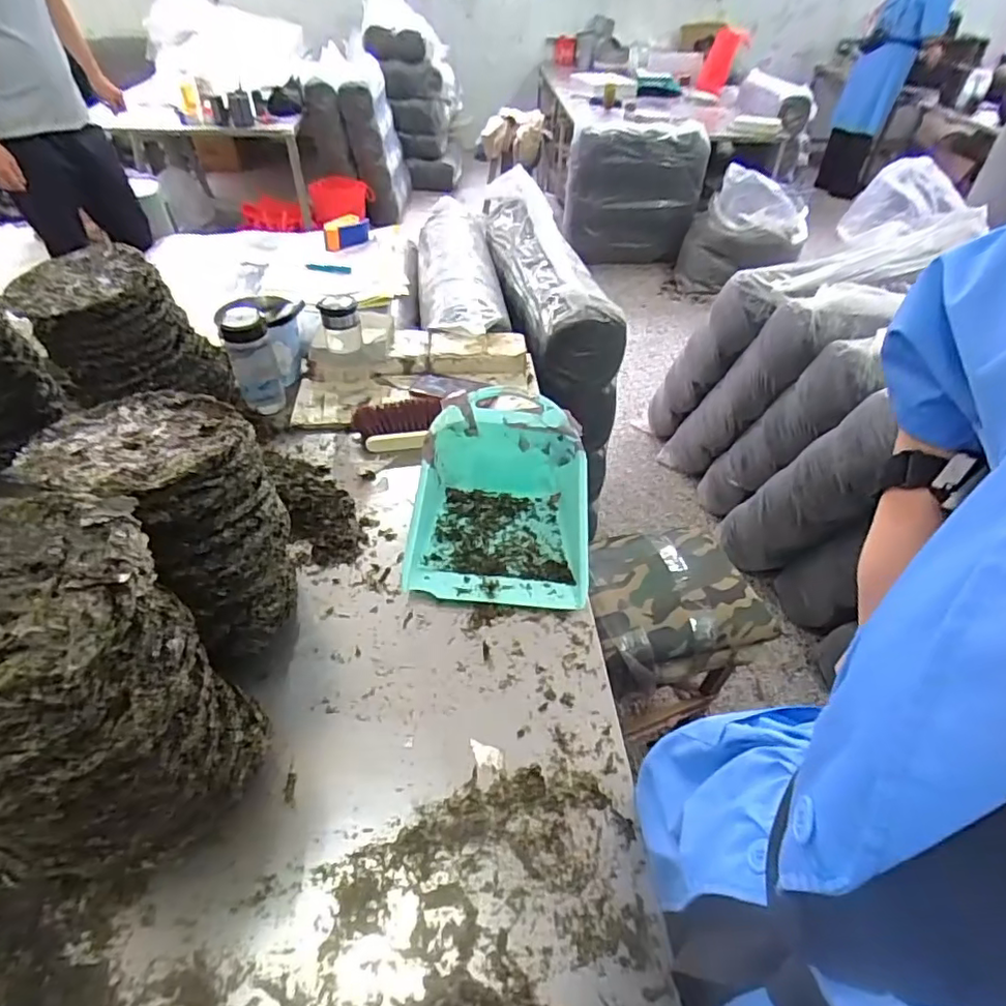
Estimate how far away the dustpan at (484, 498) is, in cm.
86.1
